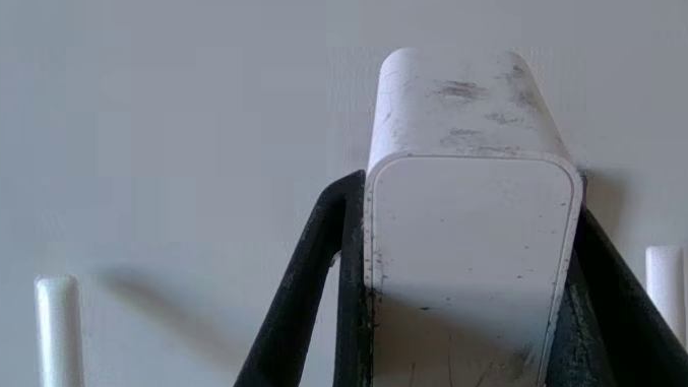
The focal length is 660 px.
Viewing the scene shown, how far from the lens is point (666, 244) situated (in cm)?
27.0

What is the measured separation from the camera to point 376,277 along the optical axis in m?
0.101

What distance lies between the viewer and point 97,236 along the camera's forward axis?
0.278 metres

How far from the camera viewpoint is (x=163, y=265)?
0.912 ft

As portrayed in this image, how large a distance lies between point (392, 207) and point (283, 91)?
0.170m

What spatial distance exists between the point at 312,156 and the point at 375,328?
0.526 feet

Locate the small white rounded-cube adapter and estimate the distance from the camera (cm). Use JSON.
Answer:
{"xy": [467, 299], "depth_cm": 10.1}

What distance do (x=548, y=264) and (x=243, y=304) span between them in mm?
205

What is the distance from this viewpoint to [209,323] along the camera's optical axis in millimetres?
289

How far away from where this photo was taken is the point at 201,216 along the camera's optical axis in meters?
0.271

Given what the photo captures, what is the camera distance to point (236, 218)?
27.0 centimetres

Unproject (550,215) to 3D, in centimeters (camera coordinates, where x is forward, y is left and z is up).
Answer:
(9.3, -3.0, -0.3)

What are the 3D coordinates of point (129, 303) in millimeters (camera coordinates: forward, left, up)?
(285, 89, -47)

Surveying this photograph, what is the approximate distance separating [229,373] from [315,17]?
16.0cm

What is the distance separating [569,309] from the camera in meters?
0.097
